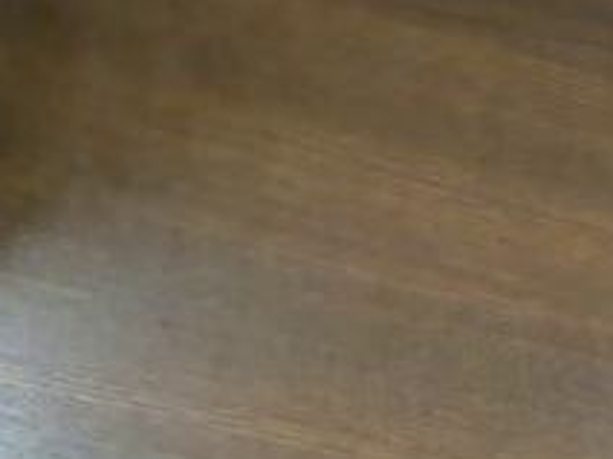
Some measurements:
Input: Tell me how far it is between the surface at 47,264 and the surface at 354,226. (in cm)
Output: roughly 11.7 cm
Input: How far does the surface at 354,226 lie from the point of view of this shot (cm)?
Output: Approximately 36.2 cm.
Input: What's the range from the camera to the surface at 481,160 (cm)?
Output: Looks like 35.1 cm.
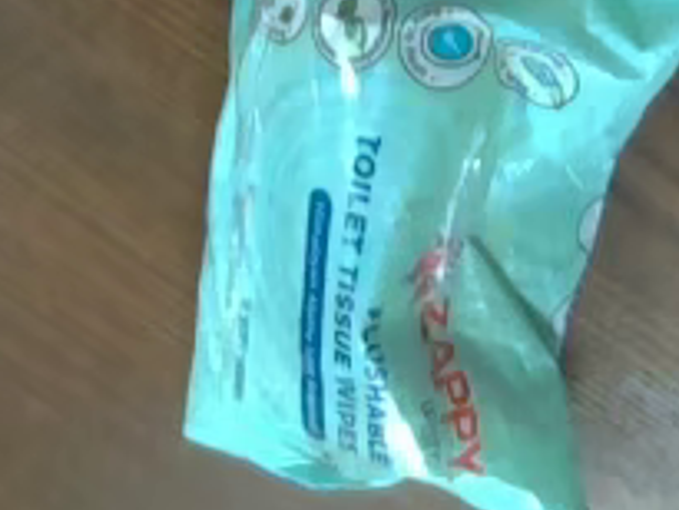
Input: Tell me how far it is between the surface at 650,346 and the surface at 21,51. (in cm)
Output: roughly 13.4 cm
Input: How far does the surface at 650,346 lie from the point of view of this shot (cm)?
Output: Approximately 20.8 cm.
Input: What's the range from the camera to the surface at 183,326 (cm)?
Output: Looks like 22.4 cm.
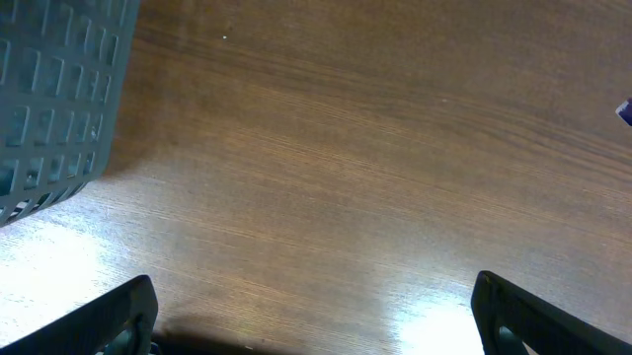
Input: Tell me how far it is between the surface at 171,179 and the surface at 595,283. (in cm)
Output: roughly 51.3 cm
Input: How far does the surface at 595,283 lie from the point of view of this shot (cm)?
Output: Approximately 38.1 cm.
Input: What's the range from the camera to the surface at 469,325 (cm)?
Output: Looks like 38.2 cm.
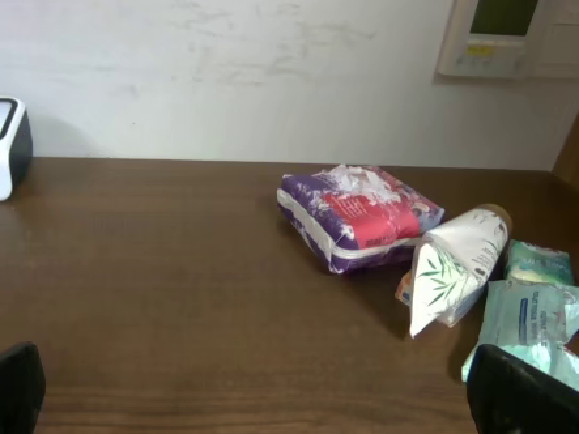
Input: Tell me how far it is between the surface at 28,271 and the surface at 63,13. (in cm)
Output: roughly 33.4 cm
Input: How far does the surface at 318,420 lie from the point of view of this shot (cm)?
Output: Approximately 27.5 cm.
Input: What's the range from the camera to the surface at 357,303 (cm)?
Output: Looks like 38.0 cm.
